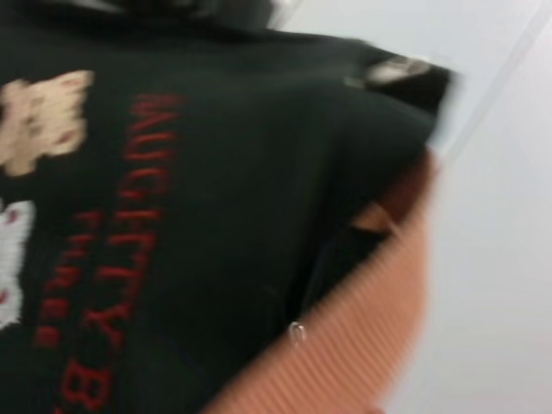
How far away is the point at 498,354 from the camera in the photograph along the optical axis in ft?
1.460

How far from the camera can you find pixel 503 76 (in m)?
0.547

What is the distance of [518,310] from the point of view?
449mm

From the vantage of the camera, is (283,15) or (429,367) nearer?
(429,367)

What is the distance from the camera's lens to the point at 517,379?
430 mm

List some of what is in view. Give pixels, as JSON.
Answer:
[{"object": "zipper", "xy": [295, 329]}]

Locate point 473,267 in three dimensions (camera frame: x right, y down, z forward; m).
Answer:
(0.177, 0.055, 0.486)

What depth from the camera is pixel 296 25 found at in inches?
30.54

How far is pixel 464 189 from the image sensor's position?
0.521 meters

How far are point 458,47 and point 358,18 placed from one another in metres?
0.166

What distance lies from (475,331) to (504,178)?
14.9 centimetres

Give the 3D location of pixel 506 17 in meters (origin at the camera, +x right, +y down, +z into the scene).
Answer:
(0.245, -0.208, 0.574)

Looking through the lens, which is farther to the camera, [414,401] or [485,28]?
[485,28]

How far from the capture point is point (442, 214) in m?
0.524

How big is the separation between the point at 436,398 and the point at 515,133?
26.2 centimetres

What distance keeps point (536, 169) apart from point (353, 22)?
0.339 metres

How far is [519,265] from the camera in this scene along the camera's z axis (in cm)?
46.3
